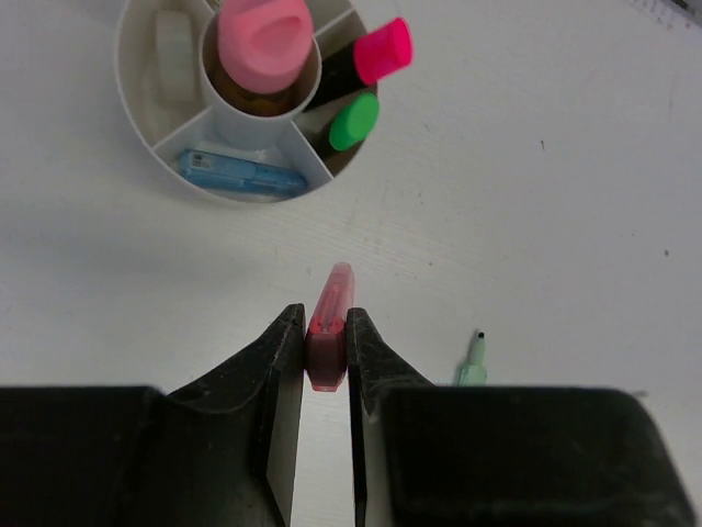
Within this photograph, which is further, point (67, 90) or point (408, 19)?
point (408, 19)

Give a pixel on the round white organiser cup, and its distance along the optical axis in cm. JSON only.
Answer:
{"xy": [244, 129], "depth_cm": 24.4}

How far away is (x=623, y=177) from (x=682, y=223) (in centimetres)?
10.3

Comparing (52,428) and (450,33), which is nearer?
(52,428)

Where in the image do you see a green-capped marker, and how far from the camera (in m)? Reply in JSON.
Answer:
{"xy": [353, 121], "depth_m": 0.223}

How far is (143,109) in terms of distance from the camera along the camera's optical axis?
0.808 ft

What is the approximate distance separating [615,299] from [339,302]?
1.387 ft

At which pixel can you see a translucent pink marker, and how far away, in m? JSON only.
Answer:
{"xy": [331, 310], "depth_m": 0.149}

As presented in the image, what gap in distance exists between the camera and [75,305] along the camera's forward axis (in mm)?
311

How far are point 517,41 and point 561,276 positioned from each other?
23.0cm

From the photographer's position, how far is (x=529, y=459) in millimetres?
31

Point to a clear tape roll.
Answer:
[172,44]

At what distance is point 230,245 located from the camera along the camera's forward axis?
0.338 metres

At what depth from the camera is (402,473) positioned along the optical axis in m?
0.031

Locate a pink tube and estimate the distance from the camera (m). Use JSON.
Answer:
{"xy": [263, 33], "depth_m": 0.180}

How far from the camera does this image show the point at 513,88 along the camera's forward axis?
40.0 cm

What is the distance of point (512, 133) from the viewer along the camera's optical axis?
0.403 metres

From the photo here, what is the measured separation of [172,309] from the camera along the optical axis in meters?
0.330

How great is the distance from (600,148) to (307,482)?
431 mm

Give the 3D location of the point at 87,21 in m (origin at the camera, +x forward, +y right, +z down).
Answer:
(0.297, -0.178, -0.171)

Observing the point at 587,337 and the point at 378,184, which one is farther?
the point at 587,337

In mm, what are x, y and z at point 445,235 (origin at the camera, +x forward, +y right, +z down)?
(393, 94, -29)

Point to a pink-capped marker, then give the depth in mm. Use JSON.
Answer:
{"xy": [382, 49], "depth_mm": 235}
